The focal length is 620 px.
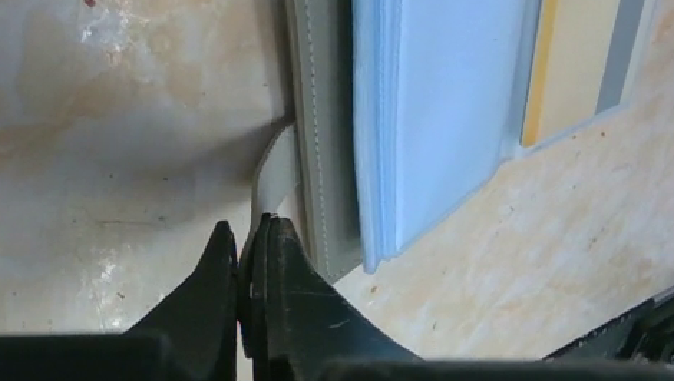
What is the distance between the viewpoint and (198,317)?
8.7 cm

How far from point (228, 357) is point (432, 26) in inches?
4.15

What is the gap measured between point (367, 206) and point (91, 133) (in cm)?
8.0

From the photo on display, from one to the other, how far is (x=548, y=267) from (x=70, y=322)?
0.249 meters

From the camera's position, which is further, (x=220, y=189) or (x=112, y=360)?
(x=220, y=189)

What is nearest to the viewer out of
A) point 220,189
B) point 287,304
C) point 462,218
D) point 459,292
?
point 287,304

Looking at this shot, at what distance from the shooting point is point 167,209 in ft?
0.483

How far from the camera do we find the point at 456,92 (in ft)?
0.571

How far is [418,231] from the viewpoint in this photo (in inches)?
7.65

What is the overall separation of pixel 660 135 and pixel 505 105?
17.3cm

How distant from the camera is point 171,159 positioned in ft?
0.460

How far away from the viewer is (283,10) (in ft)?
0.458

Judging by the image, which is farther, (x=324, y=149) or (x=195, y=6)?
(x=324, y=149)

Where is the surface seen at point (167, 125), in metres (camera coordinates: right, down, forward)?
(-0.038, -0.015, 0.135)

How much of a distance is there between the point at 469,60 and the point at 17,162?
0.383ft

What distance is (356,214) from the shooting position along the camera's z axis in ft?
0.597

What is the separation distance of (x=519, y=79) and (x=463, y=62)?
0.034 m

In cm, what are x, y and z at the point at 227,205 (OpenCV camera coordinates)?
(-2.9, 0.4, 16.0)

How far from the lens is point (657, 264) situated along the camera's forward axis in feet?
1.495

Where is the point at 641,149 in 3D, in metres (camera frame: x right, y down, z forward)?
(0.150, -0.021, 0.327)

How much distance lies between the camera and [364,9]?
13.6cm

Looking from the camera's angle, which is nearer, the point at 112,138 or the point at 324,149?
the point at 112,138

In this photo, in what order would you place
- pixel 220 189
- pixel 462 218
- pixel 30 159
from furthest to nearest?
pixel 462 218 > pixel 220 189 > pixel 30 159
